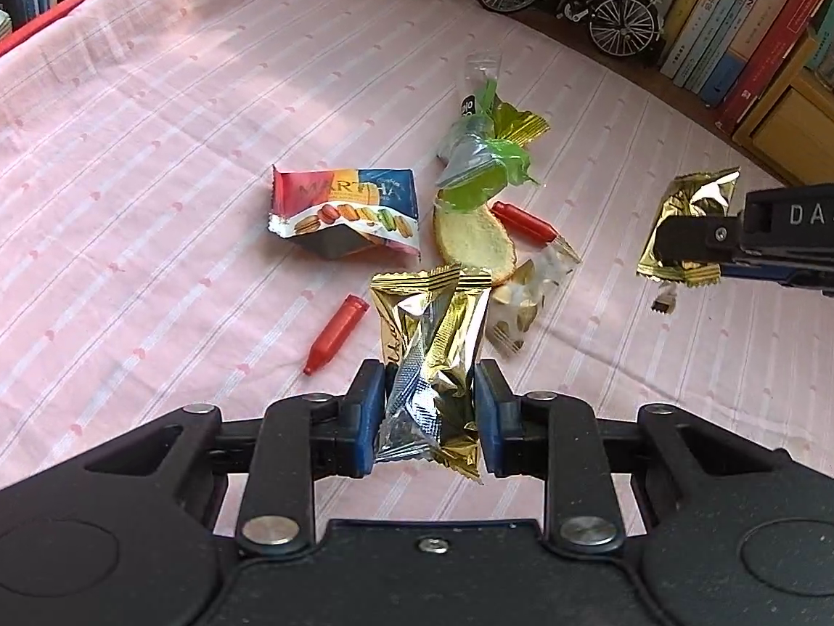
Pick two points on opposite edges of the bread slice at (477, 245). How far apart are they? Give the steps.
Real span ≈ 4.1 cm
Endpoints: (438, 246), (513, 245)
Apparent span = √((513 − 438)² + (246 − 245)²) = 75 px
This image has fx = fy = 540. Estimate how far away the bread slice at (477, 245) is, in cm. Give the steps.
Depth = focal length × real span / apparent span = 540 × 4.1 / 75 = 29.5 cm
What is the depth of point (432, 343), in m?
0.148
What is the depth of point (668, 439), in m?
0.082
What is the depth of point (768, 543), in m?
0.050
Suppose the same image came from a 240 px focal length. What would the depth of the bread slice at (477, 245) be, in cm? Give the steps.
Depth = focal length × real span / apparent span = 240 × 4.1 / 75 = 13.1 cm
